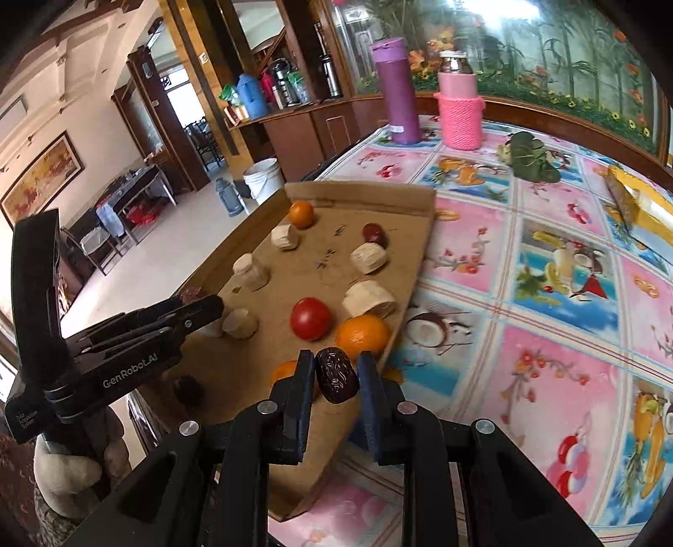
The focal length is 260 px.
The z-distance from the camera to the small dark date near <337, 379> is 11.6 centimetres.
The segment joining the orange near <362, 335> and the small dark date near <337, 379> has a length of 4.6 centimetres.
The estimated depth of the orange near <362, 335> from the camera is 15.7 centimetres.
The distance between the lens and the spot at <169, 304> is 18.7 centimetres.
